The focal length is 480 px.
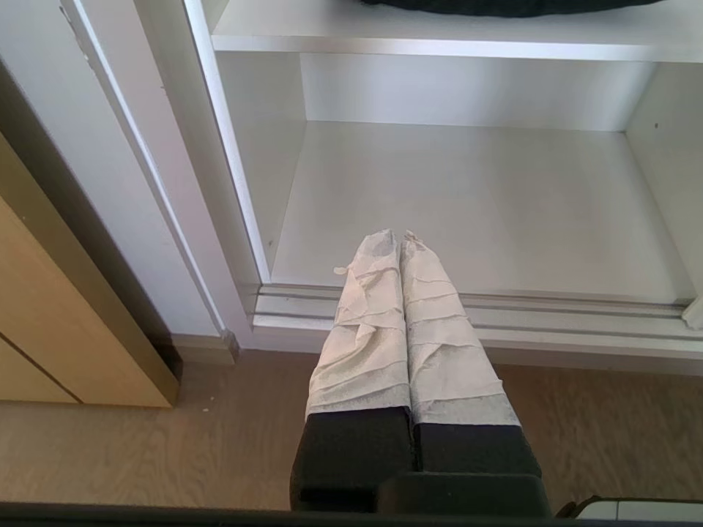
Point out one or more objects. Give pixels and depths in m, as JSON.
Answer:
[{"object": "wooden floor", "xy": [61, 447], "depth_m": 0.829}]

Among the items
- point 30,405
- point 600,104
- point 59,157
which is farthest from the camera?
point 600,104

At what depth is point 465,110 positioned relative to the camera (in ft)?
3.889

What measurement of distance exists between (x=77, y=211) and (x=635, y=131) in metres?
1.195

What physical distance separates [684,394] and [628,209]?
401mm

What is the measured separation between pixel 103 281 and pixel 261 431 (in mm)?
397

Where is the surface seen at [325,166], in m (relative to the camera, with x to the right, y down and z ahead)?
(-0.061, -0.230, 1.134)

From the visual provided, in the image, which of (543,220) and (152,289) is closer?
(152,289)

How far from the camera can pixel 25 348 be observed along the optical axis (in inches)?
27.48

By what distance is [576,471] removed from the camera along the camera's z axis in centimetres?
77.2

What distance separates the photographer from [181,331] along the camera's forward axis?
843 millimetres

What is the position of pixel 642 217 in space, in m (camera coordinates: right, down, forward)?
(0.625, -0.100, 1.021)

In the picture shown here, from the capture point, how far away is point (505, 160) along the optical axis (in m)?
1.132

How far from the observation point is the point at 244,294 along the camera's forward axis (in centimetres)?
81.9

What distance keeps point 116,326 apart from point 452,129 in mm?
920

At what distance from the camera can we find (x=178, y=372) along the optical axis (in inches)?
35.31

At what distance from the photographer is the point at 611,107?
45.45 inches

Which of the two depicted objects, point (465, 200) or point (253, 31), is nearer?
point (253, 31)
